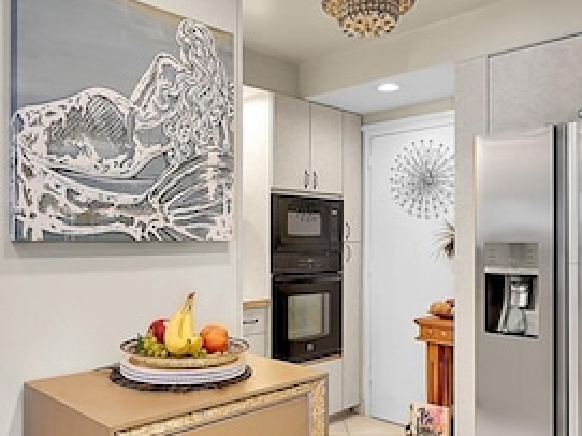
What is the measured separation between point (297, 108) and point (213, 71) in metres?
2.27

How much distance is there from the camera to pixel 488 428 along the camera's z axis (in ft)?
9.69

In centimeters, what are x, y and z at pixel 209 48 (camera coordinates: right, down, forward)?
(-26, -54, 186)

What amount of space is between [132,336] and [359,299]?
3.11 metres

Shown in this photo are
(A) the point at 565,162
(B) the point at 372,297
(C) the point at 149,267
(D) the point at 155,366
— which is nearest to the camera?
(D) the point at 155,366

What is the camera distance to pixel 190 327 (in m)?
1.50

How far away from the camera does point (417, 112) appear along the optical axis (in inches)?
172

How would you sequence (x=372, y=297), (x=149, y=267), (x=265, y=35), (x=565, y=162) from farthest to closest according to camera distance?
1. (x=372, y=297)
2. (x=265, y=35)
3. (x=565, y=162)
4. (x=149, y=267)

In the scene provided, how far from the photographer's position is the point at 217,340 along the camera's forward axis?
5.03ft

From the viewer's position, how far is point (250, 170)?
390cm

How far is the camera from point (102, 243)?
163cm

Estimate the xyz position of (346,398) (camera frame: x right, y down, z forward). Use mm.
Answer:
(425, 1404, 4455)

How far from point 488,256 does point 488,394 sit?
2.31 feet

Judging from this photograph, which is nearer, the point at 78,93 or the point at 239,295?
the point at 78,93

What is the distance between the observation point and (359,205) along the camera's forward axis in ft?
15.3

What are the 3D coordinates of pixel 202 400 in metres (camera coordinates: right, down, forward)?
(-0.20, 0.42, 1.31)

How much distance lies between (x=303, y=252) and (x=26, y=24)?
2783 millimetres

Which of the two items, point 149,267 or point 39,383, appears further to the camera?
point 149,267

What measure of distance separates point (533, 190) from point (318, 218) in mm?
1679

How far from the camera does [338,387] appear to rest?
4344 millimetres

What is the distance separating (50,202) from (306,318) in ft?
8.95

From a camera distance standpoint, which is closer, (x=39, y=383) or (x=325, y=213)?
(x=39, y=383)

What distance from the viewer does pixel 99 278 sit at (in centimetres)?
162
